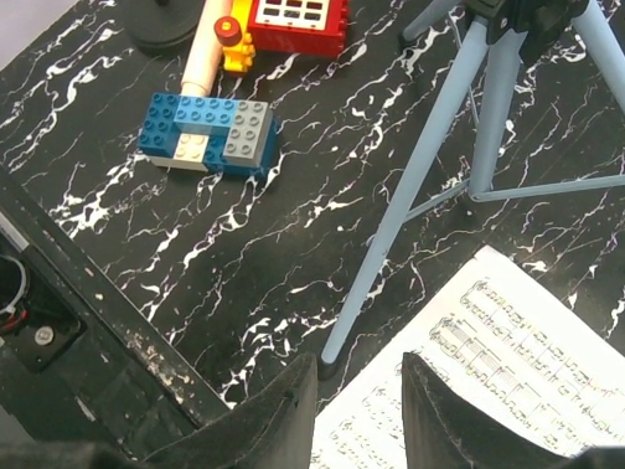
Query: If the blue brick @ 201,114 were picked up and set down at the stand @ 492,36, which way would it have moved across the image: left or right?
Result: Right.
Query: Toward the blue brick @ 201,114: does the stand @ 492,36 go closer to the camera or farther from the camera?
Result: Farther.
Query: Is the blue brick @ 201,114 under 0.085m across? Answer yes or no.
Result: Yes.
